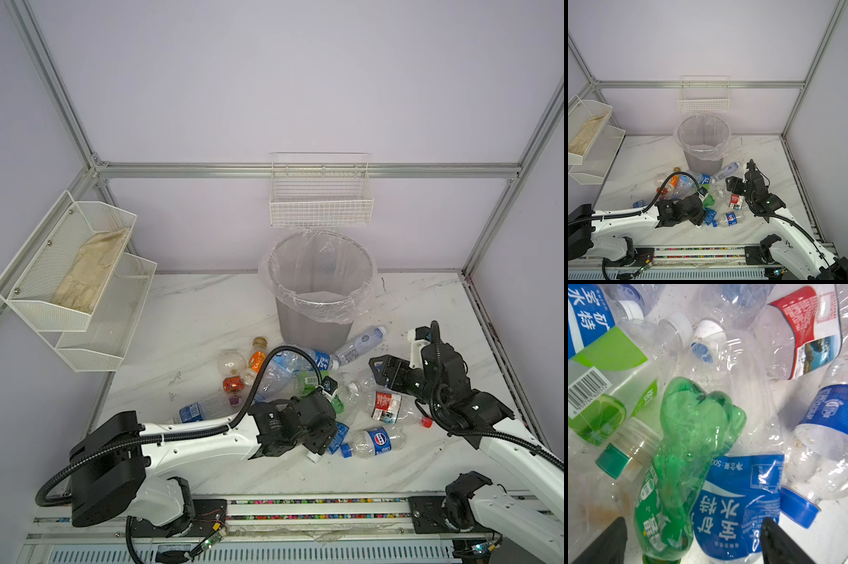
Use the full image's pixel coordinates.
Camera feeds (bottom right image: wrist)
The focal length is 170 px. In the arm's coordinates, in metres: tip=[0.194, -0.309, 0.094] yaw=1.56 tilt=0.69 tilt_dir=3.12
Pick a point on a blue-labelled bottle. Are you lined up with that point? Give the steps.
Blue-labelled bottle: at (735, 506)
Spot straight below the gripper: (693, 514)
Offset right in the picture ≈ 0.030 m
Offset up in the picture ≈ 0.006 m
Picture right, in the arm's axes = (cos(yaw), sin(yaw)) = (cos(1.56), sin(1.56)) = (0.011, 1.000)
Picture up, in the arm's axes = (-sin(yaw), cos(yaw)) = (-1.000, 0.011)
Move = offset right × picture right + offset up × picture up = 0.030 × (0.011, 1.000) + 0.006 × (-1.000, 0.011) = (-0.006, 0.030) m
Target = tip + move = (0.194, -0.309) + (-0.006, 0.030) = (0.188, -0.279) m
Length of the move = √((-0.006)² + 0.030²) = 0.031 m
Lined up (within 0.02 m)? 0.031 ≥ 0.02, so no
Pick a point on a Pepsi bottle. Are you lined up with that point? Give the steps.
Pepsi bottle: at (844, 429)
Spot straight below the gripper: (693, 514)
Offset right in the picture ≈ 0.122 m
Offset up in the picture ≈ 0.059 m
Picture right, in the arm's axes = (cos(yaw), sin(yaw)) = (cos(1.56), sin(1.56)) = (0.011, 1.000)
Picture up, in the arm's axes = (-sin(yaw), cos(yaw)) = (-1.000, 0.011)
Move = offset right × picture right + offset up × picture up = 0.122 × (0.011, 1.000) + 0.059 × (-1.000, 0.011) = (-0.058, 0.123) m
Target = tip + move = (0.194, -0.309) + (-0.058, 0.123) = (0.136, -0.186) m
Length of the move = √((-0.058)² + 0.123²) = 0.136 m
Lined up (within 0.02 m)? 0.136 ≥ 0.02, so no
